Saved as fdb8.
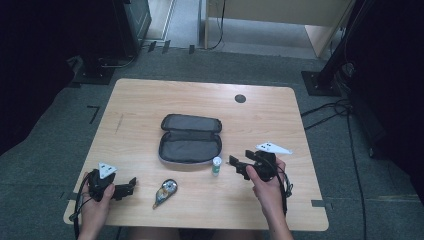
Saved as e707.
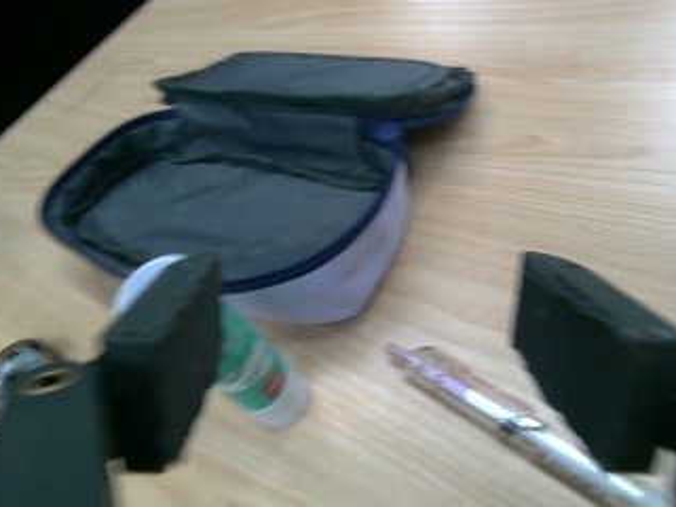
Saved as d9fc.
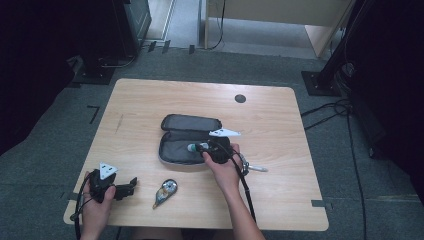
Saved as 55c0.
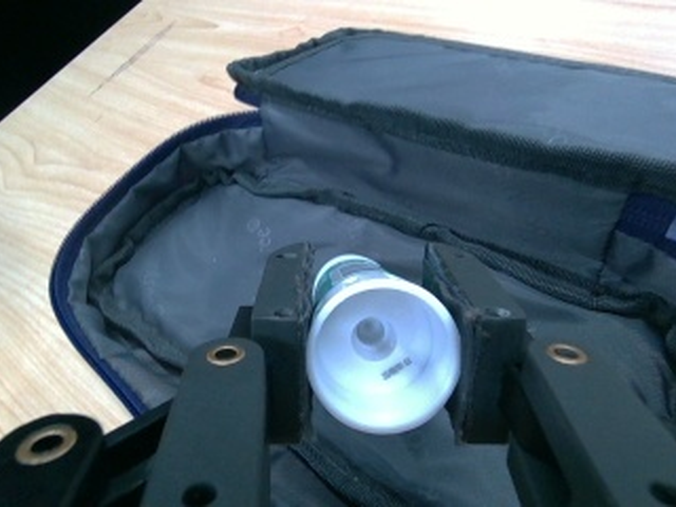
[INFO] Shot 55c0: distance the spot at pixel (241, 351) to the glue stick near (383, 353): 3 centimetres
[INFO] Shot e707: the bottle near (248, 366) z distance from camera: 16 centimetres
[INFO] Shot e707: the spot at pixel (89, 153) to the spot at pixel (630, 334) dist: 32 centimetres
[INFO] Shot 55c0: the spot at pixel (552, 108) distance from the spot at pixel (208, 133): 14 centimetres
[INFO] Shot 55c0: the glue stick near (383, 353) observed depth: 8 centimetres
